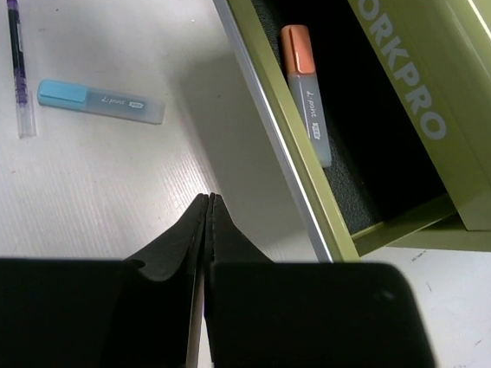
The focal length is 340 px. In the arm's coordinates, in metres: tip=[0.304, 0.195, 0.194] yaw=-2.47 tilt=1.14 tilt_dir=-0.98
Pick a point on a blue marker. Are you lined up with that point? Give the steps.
Blue marker: pixel (59, 94)
Where the gripper would land if lowered vertically: (182, 227)
Gap right in the image ~ -0.119 m
Gap up in the image ~ 0.117 m
Image right, in the arm's axes = (cos(yaw), sin(yaw)) = (cos(-2.47), sin(-2.47)) = (-0.783, -0.622)
Image up, in the arm's axes = (-sin(yaw), cos(yaw)) = (0.622, -0.783)
Move = gap right * image right + gap up * image up = -0.119 * (-0.783, -0.622) + 0.117 * (0.622, -0.783) = (0.166, -0.018) m
New position = tip + move = (0.304, 0.195) + (0.166, -0.018) = (0.470, 0.177) m
Length of the move = sqrt(0.166**2 + (-0.018)**2) = 0.167 m
Lined up (within 0.02 m)? 0.167 >= 0.02, so no
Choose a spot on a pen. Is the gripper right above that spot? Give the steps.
Pen: pixel (24, 101)
Where the gripper would land if lowered vertically: (182, 227)
Gap right in the image ~ -0.153 m
Gap up in the image ~ 0.113 m
Image right, in the arm's axes = (cos(yaw), sin(yaw)) = (cos(-2.47), sin(-2.47)) = (-0.783, -0.622)
Image up, in the arm's axes = (-sin(yaw), cos(yaw)) = (0.622, -0.783)
Move = gap right * image right + gap up * image up = -0.153 * (-0.783, -0.622) + 0.113 * (0.622, -0.783) = (0.190, 0.007) m
New position = tip + move = (0.304, 0.195) + (0.190, 0.007) = (0.494, 0.202) m
Length of the move = sqrt(0.190**2 + 0.007**2) = 0.190 m
Lined up (within 0.02 m)? 0.190 >= 0.02, so no
